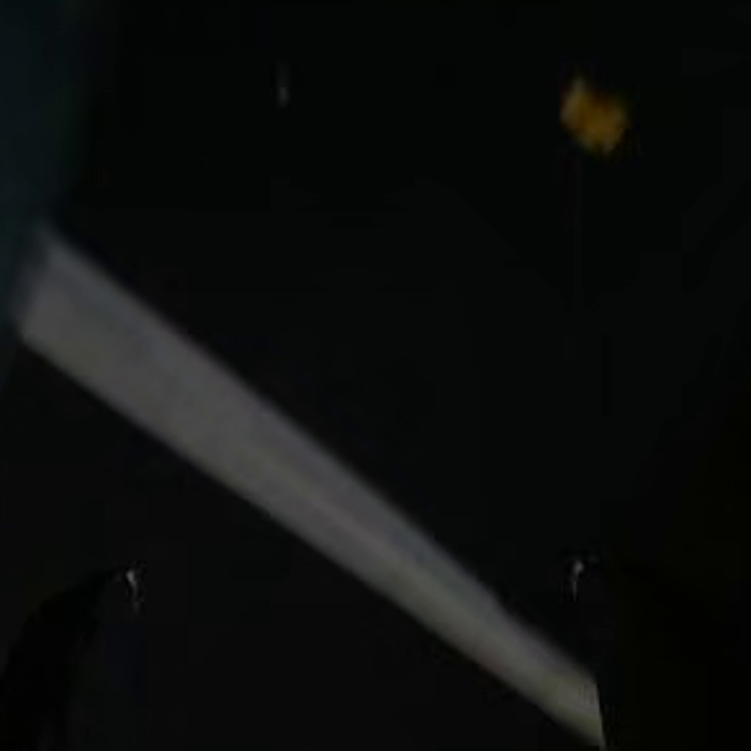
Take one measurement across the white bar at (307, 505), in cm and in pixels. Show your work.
Real span ≈ 5.0 cm
Edges: (289, 530), (341, 463)
Span in pixels = √((341 - 289)² + (530 - 463)²) = 85 px
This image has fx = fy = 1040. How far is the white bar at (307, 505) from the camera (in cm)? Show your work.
Distance from the camera = focal length · real span / span in pixels = 1040 · 5.0 / 85 = 61.2 cm
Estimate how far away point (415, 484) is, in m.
0.614
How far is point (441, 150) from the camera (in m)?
0.536
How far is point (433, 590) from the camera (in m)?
0.649
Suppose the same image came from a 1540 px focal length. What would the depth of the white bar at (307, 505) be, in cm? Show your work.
Distance from the camera = focal length · real span / span in pixels = 1540 · 5.0 / 85 = 90.6 cm
